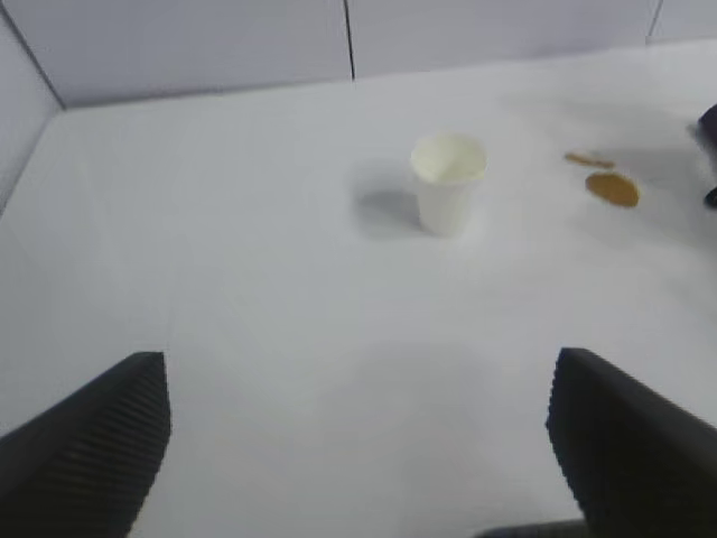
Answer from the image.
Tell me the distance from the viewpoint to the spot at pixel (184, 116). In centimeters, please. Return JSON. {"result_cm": 72.6}
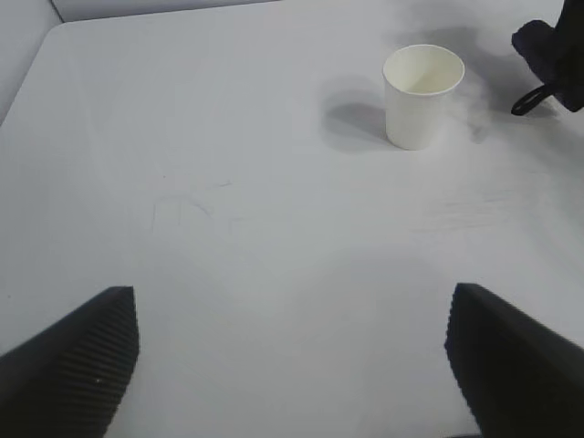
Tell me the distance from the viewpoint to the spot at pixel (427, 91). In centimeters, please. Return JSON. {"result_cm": 47.8}
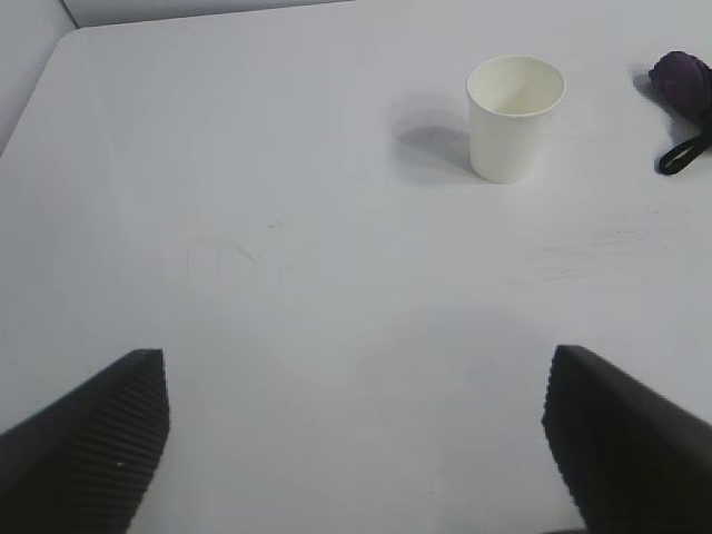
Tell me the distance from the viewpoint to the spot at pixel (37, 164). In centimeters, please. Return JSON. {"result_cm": 54.1}
